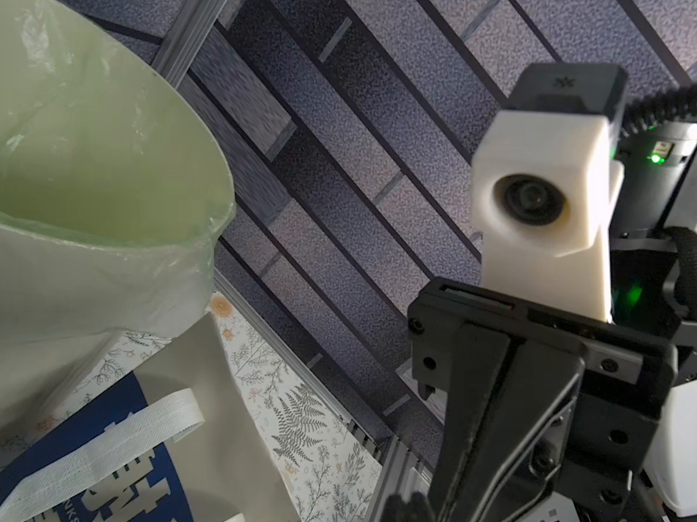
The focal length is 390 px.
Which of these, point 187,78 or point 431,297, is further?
point 187,78

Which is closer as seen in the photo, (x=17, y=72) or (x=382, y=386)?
(x=17, y=72)

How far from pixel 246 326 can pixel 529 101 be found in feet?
2.173

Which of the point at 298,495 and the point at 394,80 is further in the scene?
the point at 394,80

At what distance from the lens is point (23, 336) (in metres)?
0.263

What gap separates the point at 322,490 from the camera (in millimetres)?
597

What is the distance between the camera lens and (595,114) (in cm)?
9.4

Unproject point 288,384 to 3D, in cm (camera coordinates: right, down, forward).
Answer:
(-9.9, 20.2, 69.1)

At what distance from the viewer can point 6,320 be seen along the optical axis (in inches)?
10.00

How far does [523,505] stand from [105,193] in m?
0.460

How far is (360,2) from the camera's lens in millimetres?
610

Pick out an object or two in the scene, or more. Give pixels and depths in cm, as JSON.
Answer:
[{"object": "green-lined bin", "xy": [12, 302], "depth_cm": 24.9}]

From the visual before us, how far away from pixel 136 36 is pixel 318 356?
22.64 inches

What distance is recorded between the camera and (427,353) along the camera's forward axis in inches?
6.94

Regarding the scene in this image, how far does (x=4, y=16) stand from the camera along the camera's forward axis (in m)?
0.367

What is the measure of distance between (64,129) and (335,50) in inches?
14.96

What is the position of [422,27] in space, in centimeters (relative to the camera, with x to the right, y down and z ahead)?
(11.1, -31.4, 58.5)

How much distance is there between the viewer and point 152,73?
1.371ft
